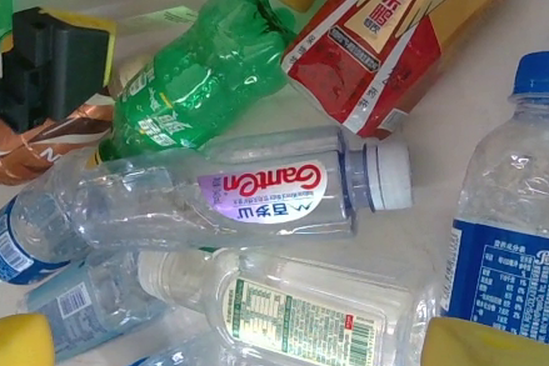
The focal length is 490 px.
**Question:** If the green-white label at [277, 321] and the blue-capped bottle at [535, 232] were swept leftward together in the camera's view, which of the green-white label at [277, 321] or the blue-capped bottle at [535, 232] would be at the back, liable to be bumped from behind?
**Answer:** The blue-capped bottle

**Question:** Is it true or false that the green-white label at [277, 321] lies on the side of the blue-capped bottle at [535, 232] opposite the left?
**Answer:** False

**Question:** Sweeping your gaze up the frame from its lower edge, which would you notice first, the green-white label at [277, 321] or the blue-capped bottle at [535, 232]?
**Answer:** The green-white label

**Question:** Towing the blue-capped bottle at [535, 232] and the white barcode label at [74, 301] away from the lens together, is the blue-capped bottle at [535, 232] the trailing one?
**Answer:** Yes

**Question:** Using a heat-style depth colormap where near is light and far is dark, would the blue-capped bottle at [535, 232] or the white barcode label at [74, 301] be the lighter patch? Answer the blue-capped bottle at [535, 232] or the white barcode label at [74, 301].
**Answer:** The blue-capped bottle

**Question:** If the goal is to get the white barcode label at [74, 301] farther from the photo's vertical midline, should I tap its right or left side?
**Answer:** Right

